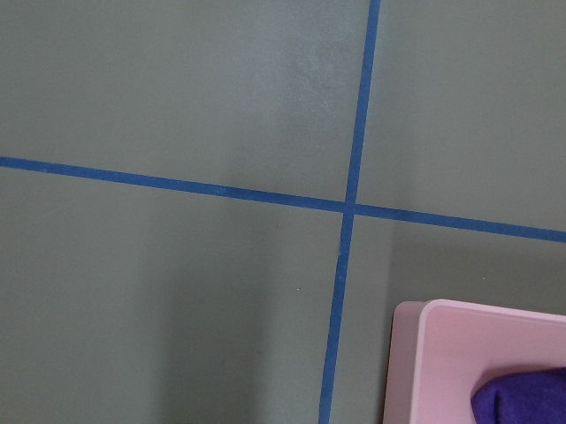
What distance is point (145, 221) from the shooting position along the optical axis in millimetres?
376

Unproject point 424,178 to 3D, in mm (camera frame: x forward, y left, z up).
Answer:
(378, -130, 29)

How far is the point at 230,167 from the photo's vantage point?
0.382 meters

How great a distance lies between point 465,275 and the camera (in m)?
0.367

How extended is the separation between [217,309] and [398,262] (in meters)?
0.167

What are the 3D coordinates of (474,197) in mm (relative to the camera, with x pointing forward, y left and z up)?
(376, -175, 12)

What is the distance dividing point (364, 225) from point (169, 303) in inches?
7.46

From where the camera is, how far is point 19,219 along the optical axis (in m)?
0.379

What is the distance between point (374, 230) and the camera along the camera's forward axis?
0.373 meters

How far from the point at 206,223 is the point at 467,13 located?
325mm

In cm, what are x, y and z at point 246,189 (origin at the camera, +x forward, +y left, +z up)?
(37.9, 3.5, 2.0)

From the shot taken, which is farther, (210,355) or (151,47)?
(151,47)

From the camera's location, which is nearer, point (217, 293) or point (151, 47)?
point (217, 293)

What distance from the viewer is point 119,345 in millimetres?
362

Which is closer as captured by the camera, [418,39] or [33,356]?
[33,356]

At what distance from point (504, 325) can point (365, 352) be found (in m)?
0.123

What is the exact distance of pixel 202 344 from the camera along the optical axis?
361 millimetres

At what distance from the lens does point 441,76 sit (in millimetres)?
391

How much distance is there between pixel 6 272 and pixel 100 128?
0.157m

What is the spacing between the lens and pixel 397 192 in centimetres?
37.7

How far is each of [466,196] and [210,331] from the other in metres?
0.262
